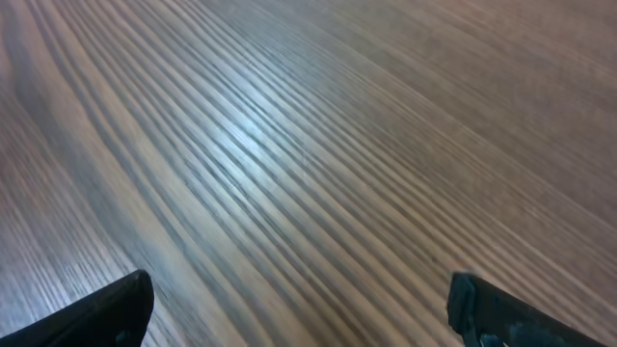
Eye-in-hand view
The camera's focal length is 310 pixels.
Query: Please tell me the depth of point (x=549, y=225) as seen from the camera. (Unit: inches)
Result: 6.0
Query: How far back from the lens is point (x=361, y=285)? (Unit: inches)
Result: 5.8
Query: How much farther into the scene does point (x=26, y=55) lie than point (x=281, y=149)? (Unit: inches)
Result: 2.2
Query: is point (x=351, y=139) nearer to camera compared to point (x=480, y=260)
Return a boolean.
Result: False
